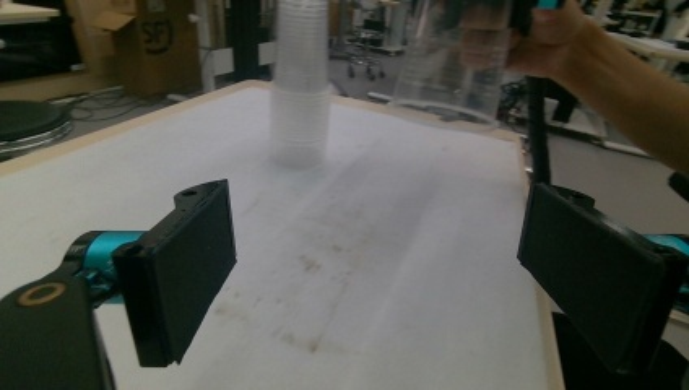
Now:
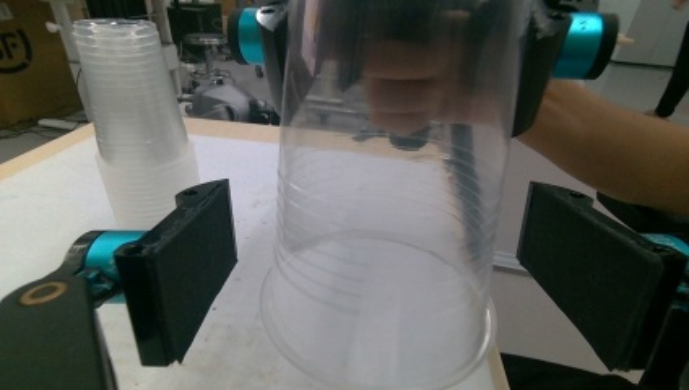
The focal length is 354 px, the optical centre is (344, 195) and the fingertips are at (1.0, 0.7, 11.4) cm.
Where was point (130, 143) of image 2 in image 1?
[296, 76]
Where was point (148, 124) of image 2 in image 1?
[309, 63]
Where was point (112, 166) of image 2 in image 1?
[281, 91]
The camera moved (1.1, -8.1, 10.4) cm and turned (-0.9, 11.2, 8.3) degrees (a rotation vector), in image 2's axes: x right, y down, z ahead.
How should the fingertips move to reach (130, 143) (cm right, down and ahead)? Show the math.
Match in image 1: (296, 76)
Lens distortion: small
With the camera's turn undone = (296, 76) rotated by (0.9, -11.2, -8.3) degrees = (204, 77)
Parallax in x = 204 - 130 = 74 px
Pixels from centre = 204 - 344 = -140 px
Depth = (focal length × move right - pixels from centre × move ahead) / parallax = (354 × 1.1 - (-140) × 10.4) / 74 = (389.4 - (-1456)) / 74 = 1845.4 / 74 = 24.9 cm
Right of the camera ≈ -15.2 cm
Down from the camera ≈ -3.7 cm
Offset = (right, down, depth) - fingertips = (-15.2, -3.7, 24.9) - (1.0, 0.7, 11.4) = (-16.2, -4.4, 13.5) cm
If I closed now, would that point be between the fingertips? no
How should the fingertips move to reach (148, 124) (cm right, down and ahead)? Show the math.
Match in image 1: (309, 63)
Lens distortion: small
With the camera's turn undone = (309, 63) rotated by (0.9, -11.2, -8.3) degrees = (216, 62)
Parallax in x = 216 - 148 = 68 px
Pixels from centre = 216 - 344 = -128 px
Depth = (focal length × move right - pixels from centre × move ahead) / parallax = (354 × 1.1 - (-128) × 10.4) / 68 = (389.4 - (-1331.2)) / 68 = 1720.6 / 68 = 25.3 cm
Right of the camera = (x - centre x) × depth / focal length = (148 - 344) × 25.3 / 354 = -14.0 cm
Down from the camera = (y - centre y) × depth / focal length = (124 - 195) × 25.3 / 354 = -5.1 cm
Offset = (right, down, depth) - fingertips = (-14.0, -5.1, 25.3) - (1.0, 0.7, 11.4) = (-15.0, -5.8, 13.9) cm
If I closed now, would that point be between the fingertips? no
